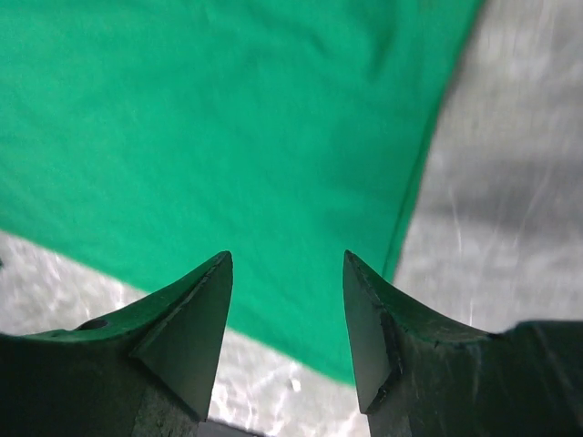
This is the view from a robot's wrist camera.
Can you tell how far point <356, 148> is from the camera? Its depth is about 171mm.
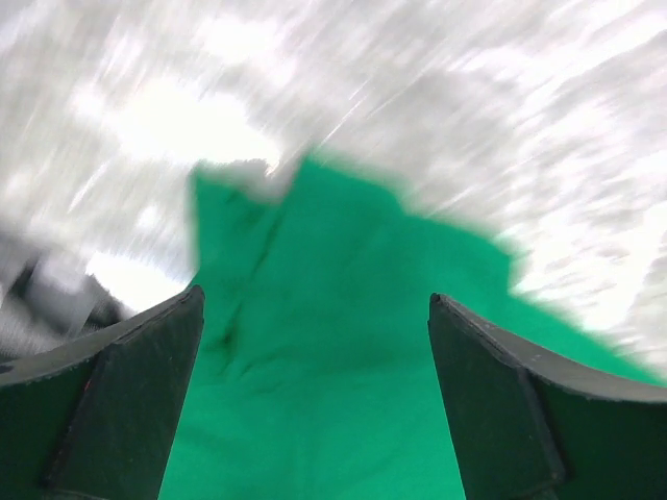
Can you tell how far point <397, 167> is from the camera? Its depth is about 264mm.
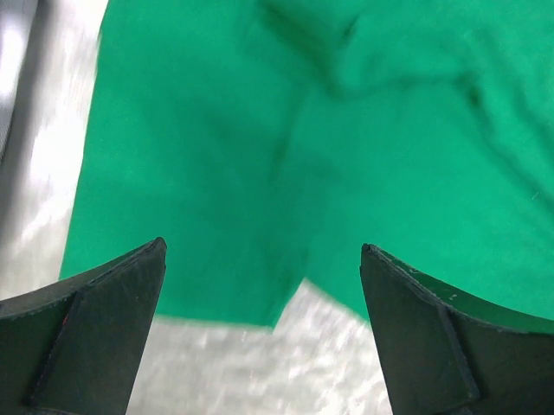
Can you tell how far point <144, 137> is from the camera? Its depth is about 223mm.
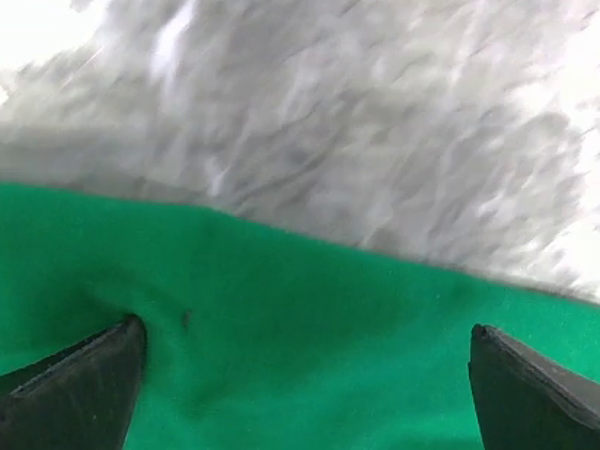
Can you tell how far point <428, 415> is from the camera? Its depth is about 185mm.
